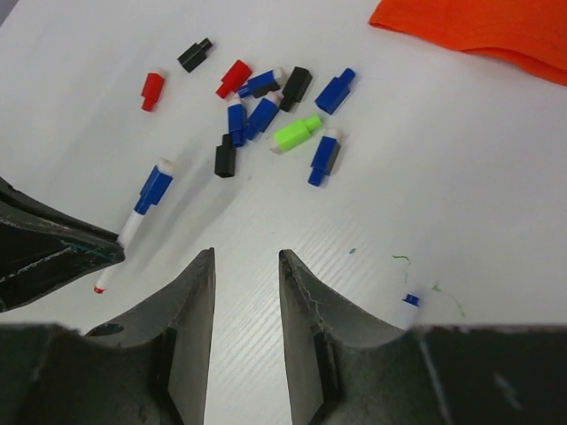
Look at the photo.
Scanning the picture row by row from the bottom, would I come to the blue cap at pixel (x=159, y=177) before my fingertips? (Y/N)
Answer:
N.
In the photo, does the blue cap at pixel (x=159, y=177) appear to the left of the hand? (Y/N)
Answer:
Y
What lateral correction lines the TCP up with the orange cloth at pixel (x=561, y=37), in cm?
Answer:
Just about 17.5 centimetres to the right.
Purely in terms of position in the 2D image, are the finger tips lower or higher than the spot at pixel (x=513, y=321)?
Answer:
The finger tips are higher in the 2D image.
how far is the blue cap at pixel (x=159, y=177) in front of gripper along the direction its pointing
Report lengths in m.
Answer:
About 0.097 metres, forward only.
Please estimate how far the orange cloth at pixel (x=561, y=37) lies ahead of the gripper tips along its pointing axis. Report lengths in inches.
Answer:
Around 5.1 inches forward.
